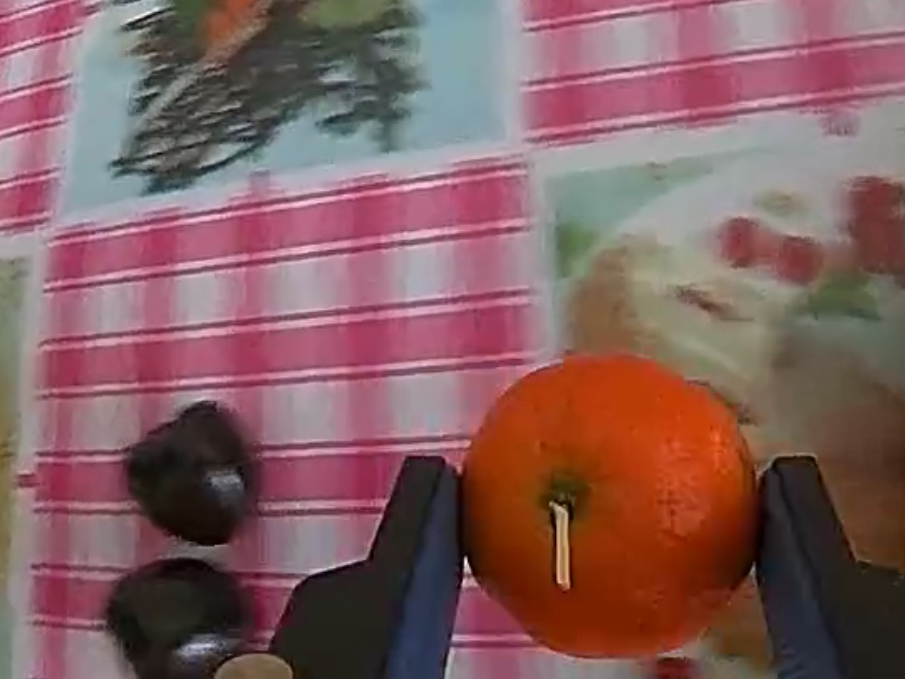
Which direction, right or left, would you tug the small orange at column 607, row 475 to get it farther from the middle of the image? Right
Where, left or right, would the small orange at column 607, row 475 be in a left-right mirrored copy of the picture? Left
